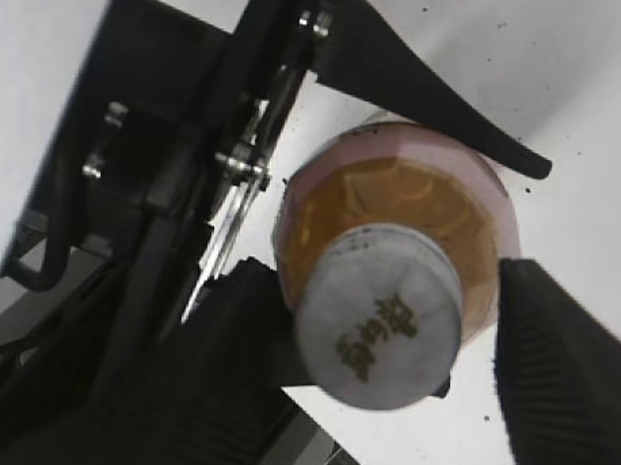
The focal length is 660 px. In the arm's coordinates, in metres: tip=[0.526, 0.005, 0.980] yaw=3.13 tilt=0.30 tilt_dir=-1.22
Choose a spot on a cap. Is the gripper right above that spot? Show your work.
Cap: at (378, 334)
Where the gripper would land: (384, 313)
Gap right in the image ≈ 0.000 m
Gap up in the image ≈ 0.001 m
Image right, in the arm's axes = (cos(yaw), sin(yaw)) = (cos(3.13), sin(3.13)) = (-1.000, 0.012)
Image up, in the arm's axes = (-sin(yaw), cos(yaw)) = (-0.012, -1.000)
Move = gap right · image right + gap up · image up = 0.000 · (-1.000, 0.012) + 0.001 · (-0.012, -1.000) = (0.000, -0.001) m
New position = tip + move = (0.526, 0.005) + (0.000, -0.001) = (0.526, 0.004) m
Distance to move = √(0.000² + (-0.001)²) = 0.001 m
Lined up (within 0.02 m)? 0.001 < 0.02, so yes
